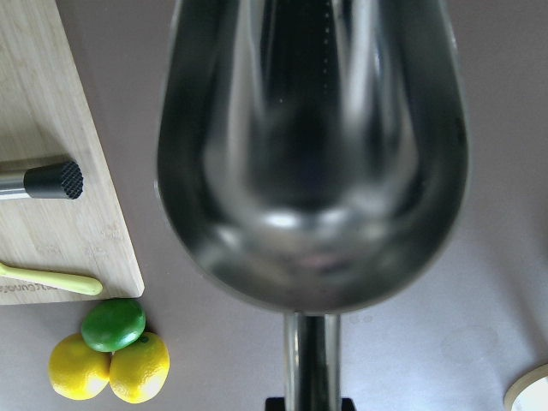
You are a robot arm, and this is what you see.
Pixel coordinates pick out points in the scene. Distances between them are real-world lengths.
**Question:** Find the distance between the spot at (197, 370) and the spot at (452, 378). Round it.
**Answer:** It's about 33 cm.

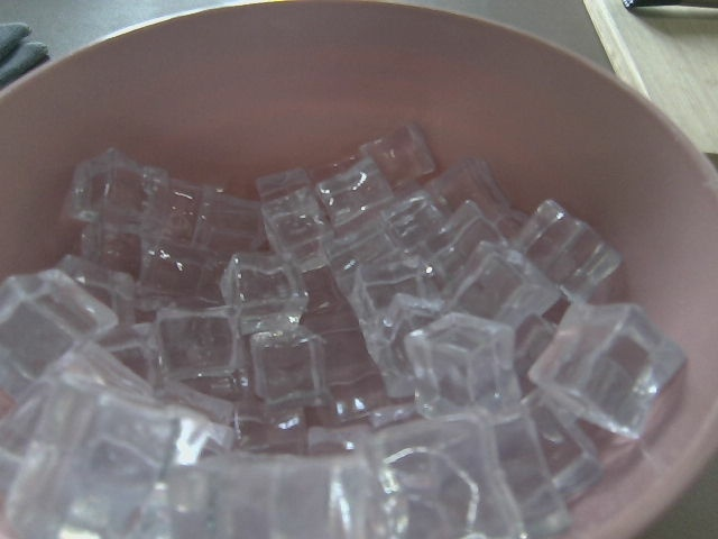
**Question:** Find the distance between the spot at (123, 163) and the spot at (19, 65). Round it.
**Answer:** It's about 23 cm.

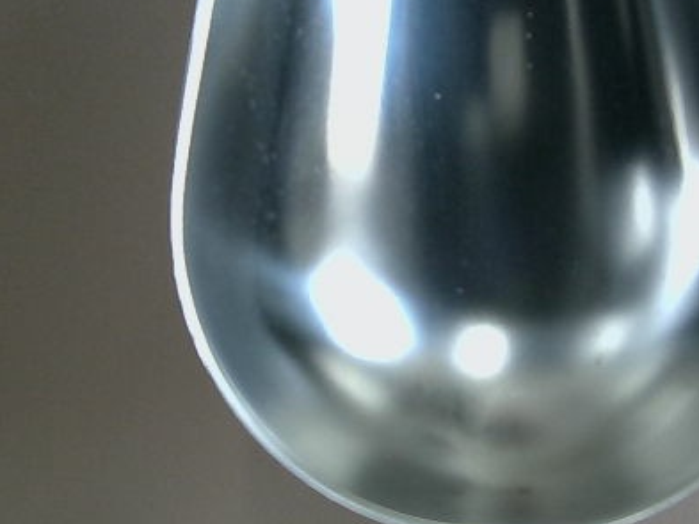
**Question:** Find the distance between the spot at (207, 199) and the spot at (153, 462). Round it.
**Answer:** It's about 12 cm.

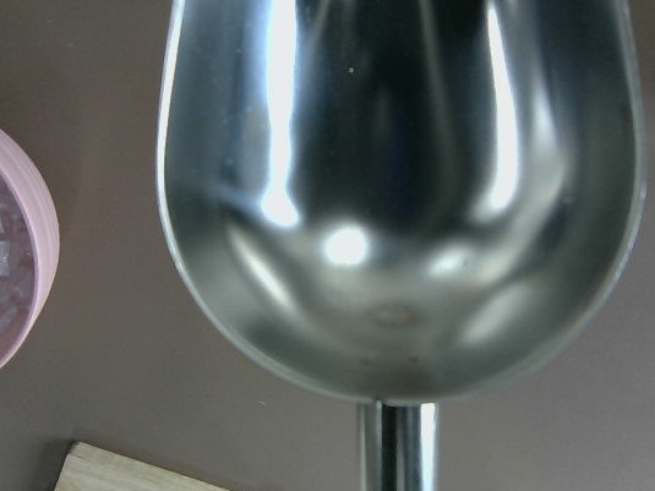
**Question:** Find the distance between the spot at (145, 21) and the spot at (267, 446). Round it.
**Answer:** It's about 34 cm.

